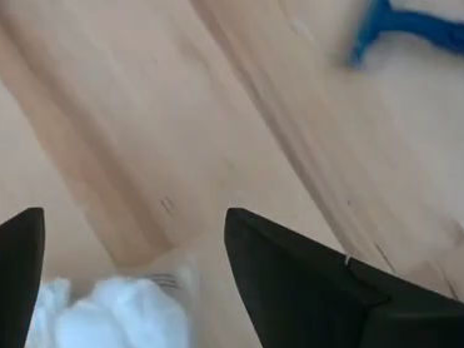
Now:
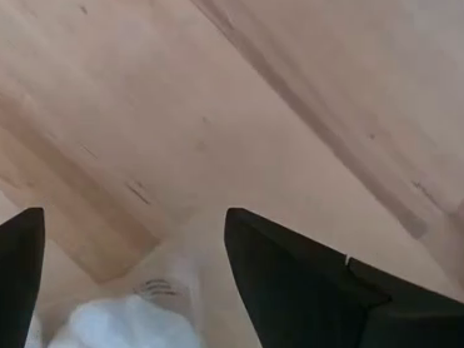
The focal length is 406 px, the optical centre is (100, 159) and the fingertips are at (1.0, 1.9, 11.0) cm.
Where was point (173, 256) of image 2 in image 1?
[181, 261]
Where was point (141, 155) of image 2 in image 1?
[174, 177]
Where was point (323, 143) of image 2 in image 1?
[310, 197]
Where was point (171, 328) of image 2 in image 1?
[170, 309]
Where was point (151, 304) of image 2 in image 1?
[157, 287]
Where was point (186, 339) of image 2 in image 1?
[180, 320]
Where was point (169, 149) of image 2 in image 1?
[196, 177]
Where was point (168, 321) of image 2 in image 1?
[168, 303]
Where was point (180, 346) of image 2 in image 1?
[174, 324]
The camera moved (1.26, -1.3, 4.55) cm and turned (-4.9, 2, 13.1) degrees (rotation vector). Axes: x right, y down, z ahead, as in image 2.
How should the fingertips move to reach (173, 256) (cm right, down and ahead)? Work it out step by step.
Match in image 1: (181, 261)
Lens distortion: small
Without the rotation = (181, 261) rotated by (4.9, -2, -13.1) degrees = (182, 206)
Disparity in y = 206 − 256 = -50 px
Pixels from centre = 206 − 159 = 47 px
Depth = (focal length × move down − pixels from centre × move ahead) ÷ disparity = (406 × (-1.3) − 47 × 4.55) ÷ (-50) = (-527.8 − 213.85) ÷ (-50) = -741.65 ÷ (-50) = 14.8 cm
Right of the camera = (x − centre x) × depth ÷ focal length = (173 − 100) × 14.8 ÷ 406 = 2.7 cm
Down from the camera = (y − centre y) × depth ÷ focal length = (256 − 159) × 14.8 ÷ 406 = 3.5 cm
From the fingertips = (right, down, depth) − fingertips = (2.7, 3.5, 14.8) − (1.0, 1.9, 11.0) = (1.7, 1.6, 3.8) cm
Is that point where the fingertips would close? no
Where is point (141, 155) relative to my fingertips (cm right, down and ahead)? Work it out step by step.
Match in image 1: (174, 177)
Lens distortion: small
Without the rotation = (174, 177) rotated by (4.9, -2, -13.1) degrees = (158, 127)
Disparity in y = 127 − 155 = -28 px
Pixels from centre = 127 − 159 = -32 px
Depth = (focal length × move down − pixels from centre × move ahead) ÷ disparity = (406 × (-1.3) − (-32) × 4.55) ÷ (-28) = (-527.8 − (-145.6)) ÷ (-28) = -382.2 ÷ (-28) = 13.7 cm
Right of the camera = (x − centre x) × depth ÷ focal length = (141 − 100) × 13.7 ÷ 406 = 1.4 cm
Down from the camera = (y − centre y) × depth ÷ focal length = (155 − 159) × 13.7 ÷ 406 = -0.1 cm
From the fingertips = (right, down, depth) − fingertips = (1.4, -0.1, 13.7) − (1.0, 1.9, 11.0) = (0.4, -2.0, 2.7) cm
Is that point where the fingertips would close? no
